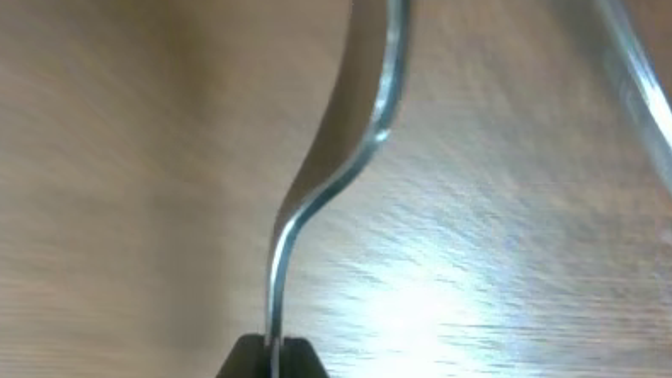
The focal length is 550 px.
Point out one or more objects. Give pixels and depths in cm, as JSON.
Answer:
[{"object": "thin metal utensil", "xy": [351, 111], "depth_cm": 12.6}]

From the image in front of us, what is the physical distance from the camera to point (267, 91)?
0.399ft

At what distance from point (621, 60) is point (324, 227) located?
0.252 ft

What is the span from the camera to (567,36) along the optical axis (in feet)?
0.407

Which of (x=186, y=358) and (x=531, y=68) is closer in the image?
(x=531, y=68)

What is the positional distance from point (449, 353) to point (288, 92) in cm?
8.9

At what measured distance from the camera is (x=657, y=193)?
145 mm

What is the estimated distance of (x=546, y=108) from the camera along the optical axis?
0.131 m

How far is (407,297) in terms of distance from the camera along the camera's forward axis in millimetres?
151

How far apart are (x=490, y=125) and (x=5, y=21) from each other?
0.110 meters

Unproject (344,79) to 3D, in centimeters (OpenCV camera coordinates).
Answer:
(0.2, -2.4, 12.3)

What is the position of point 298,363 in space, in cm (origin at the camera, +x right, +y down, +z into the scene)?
(-0.6, 2.5, 8.0)

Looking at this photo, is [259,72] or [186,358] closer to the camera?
[259,72]

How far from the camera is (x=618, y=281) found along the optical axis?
157 millimetres

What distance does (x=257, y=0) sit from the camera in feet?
0.369

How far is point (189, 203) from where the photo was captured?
13.2 centimetres

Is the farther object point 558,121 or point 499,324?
point 499,324

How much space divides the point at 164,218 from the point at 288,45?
5.2 cm
